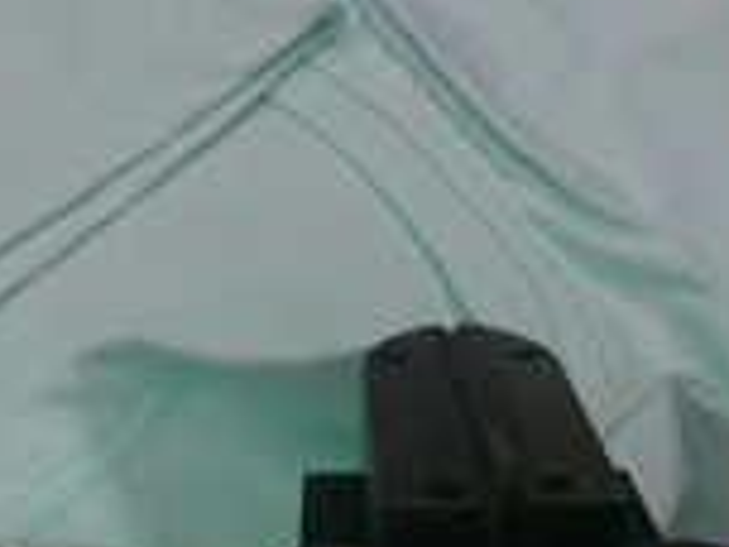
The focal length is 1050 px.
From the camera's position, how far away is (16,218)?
7.67 inches

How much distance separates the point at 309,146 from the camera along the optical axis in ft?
0.679

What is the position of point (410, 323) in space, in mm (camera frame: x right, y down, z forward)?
(8, 9, 185)

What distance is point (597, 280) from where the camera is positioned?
0.191 metres

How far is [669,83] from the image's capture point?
0.716 feet

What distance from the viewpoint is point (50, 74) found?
0.705 ft

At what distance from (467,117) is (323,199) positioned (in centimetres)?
3.5

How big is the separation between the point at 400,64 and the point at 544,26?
0.033 metres

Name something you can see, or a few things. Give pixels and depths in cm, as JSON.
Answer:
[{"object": "shirt", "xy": [678, 103], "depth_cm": 21.5}]

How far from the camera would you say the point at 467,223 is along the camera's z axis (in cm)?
19.8

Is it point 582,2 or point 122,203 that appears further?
point 582,2

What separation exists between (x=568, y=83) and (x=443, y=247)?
4.9 cm

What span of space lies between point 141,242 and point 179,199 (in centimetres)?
1.2

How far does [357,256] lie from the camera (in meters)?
0.193

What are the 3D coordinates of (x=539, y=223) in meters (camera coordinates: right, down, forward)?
(0.033, -0.009, 0.198)

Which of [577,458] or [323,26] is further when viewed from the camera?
[323,26]

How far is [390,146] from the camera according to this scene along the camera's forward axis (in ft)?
0.680

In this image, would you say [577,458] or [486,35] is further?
[486,35]
